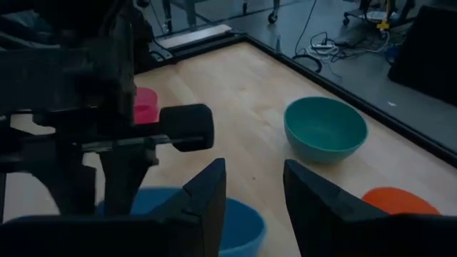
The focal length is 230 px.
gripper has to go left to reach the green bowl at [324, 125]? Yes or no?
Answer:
no
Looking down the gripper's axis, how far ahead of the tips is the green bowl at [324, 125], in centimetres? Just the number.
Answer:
37.4
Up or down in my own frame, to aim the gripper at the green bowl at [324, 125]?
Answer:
down
